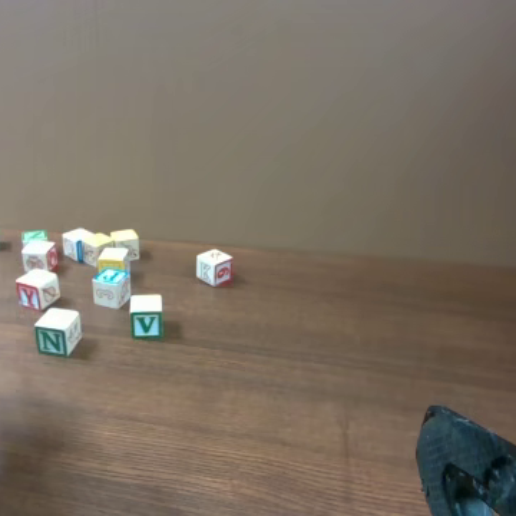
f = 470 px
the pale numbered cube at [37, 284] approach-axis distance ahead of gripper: 35cm
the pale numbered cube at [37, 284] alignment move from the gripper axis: 16cm to the left and 15cm down
